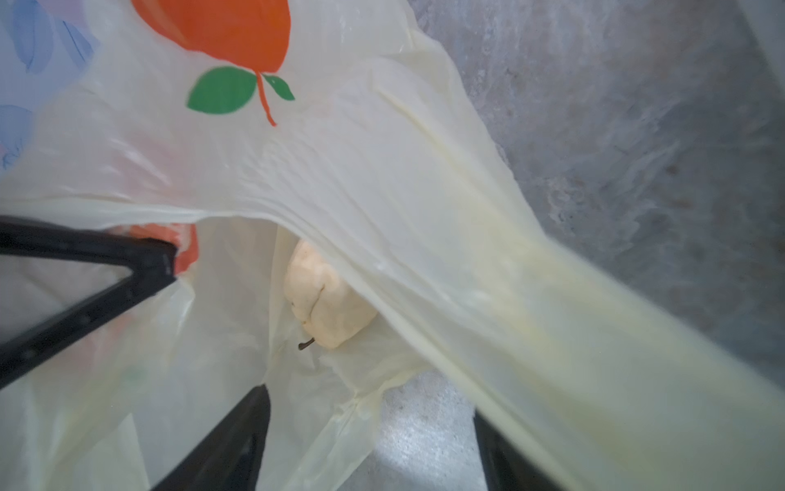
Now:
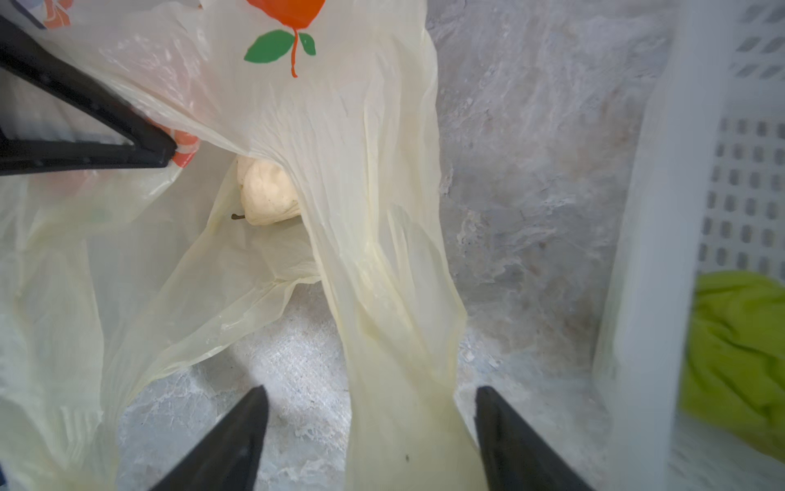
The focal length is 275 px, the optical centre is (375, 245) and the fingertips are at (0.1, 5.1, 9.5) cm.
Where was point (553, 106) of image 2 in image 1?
[584, 19]
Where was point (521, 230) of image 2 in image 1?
[631, 168]
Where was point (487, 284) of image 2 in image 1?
[626, 253]
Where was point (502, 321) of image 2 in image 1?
[677, 288]
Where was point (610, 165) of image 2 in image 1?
[703, 34]
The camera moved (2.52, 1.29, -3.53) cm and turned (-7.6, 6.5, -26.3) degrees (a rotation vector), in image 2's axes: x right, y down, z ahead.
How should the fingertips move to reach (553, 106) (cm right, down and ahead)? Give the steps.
Same point in image 1: (584, 19)
Lens distortion: small, but non-square pixels can throw off triangulation
Depth by eye ≈ 20.9 cm
Right of the camera ≈ 13.6 cm
Down from the camera ≈ -9.9 cm
From the fingertips = (right, down, depth) - fingertips = (13.6, -9.9, 20.9) - (0.1, 5.1, 9.5) = (13.5, -15.0, 11.4) cm
Between the fingers? no
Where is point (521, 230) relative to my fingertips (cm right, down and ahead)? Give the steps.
Same point in image 1: (631, 168)
Lens distortion: small
Corrected for the turn = (631, 168) rotated by (7.6, -6.5, 26.3) degrees = (597, 245)
Disparity in x = 597 - 521 = 76 px
Pixels from centre = 597 - 375 = 222 px
Depth = (focal length * move right - pixels from centre * move ahead) / disparity = (275 * 2.52 - 222 * (-3.53)) / 76 = (693 - (-783.66)) / 76 = 1476.66 / 76 = 19.4 cm
Right of the camera = (x - centre x) * depth / focal length = (521 - 375) * 19.4 / 275 = 10.3 cm
Down from the camera = (y - centre y) * depth / focal length = (230 - 245) * 19.4 / 275 = -1.1 cm
From the fingertips = (right, down, depth) - fingertips = (10.3, -1.1, 19.4) - (0.1, 5.1, 9.5) = (10.2, -6.2, 9.9) cm
Between the fingers? no
